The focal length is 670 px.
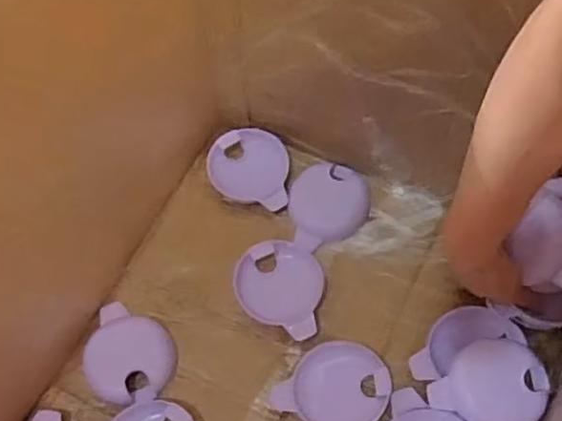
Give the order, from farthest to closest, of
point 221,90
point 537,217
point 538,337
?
point 221,90
point 538,337
point 537,217

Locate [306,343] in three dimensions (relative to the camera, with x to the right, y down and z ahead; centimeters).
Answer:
(2.6, 13.2, 64.8)

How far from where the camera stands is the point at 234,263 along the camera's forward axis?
2.296ft

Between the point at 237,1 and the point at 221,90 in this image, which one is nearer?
the point at 237,1

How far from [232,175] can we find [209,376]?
0.734 feet

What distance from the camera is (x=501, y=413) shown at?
0.58m

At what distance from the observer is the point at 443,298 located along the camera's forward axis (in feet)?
2.19

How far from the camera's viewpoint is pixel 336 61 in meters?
0.62

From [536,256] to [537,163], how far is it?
0.16m

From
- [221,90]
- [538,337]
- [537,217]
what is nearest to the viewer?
[537,217]

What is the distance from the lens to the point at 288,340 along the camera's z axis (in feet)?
2.15

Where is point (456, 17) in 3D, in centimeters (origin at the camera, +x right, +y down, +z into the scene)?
(13.8, -14.9, 53.3)

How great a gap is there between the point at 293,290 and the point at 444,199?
0.19m

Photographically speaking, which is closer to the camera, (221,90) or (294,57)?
(294,57)

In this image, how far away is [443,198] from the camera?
0.72m

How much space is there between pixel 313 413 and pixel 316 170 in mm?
262

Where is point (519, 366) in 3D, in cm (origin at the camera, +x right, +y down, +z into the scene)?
(21.7, 14.2, 59.5)

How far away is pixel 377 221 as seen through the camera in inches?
28.26

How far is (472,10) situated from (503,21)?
2.5 centimetres

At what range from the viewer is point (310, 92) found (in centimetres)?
67.5

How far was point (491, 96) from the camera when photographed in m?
0.42

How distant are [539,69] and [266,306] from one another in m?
0.37
